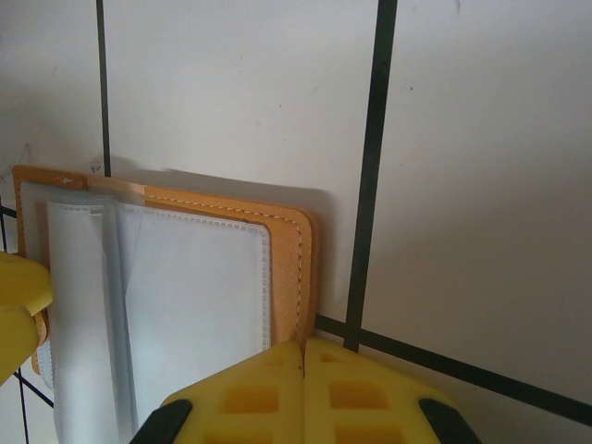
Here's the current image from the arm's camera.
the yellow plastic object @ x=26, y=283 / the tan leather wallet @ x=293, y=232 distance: 11 cm
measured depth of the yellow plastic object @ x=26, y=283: 14 cm
